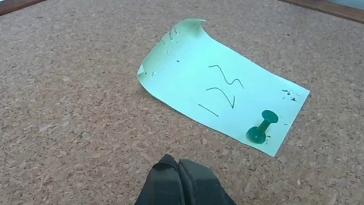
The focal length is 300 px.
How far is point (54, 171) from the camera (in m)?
0.110
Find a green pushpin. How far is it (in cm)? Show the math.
Position in the image: (260, 127)
Edge pixels: (252, 141), (272, 111)
Span in pixels = √((272 - 252)² + (141 - 111)²) = 36 px
Actual span ≈ 1.5 cm
Depth = focal length · actual span / span in pixels = 300 · 1.5 / 36 = 12.5 cm
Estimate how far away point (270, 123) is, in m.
0.130
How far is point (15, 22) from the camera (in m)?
0.194
